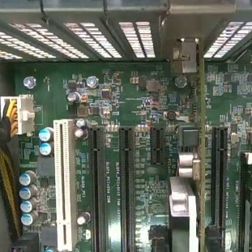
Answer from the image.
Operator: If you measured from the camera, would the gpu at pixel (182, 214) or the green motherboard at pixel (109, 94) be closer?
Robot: Closer: the gpu
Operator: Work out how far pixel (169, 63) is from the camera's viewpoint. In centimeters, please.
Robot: 21.0 cm, roughly.
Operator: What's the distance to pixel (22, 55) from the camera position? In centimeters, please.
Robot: 19.8 cm.
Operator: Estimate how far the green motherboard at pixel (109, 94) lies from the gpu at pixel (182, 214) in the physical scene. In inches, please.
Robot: They're about 4.3 in apart.
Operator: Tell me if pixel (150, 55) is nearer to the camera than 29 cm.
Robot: yes
